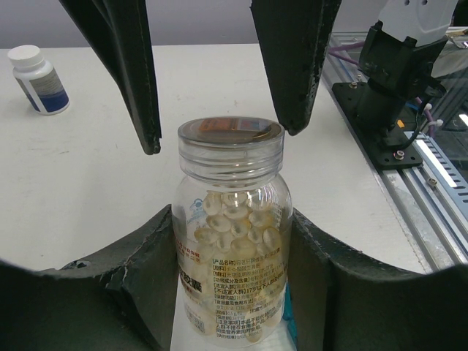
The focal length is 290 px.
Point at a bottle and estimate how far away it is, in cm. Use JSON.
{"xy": [232, 208], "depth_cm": 10.1}
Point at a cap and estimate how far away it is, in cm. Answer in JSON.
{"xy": [223, 150], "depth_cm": 9.2}
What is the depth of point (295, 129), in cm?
11.5
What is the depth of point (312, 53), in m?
0.098
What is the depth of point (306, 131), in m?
0.432
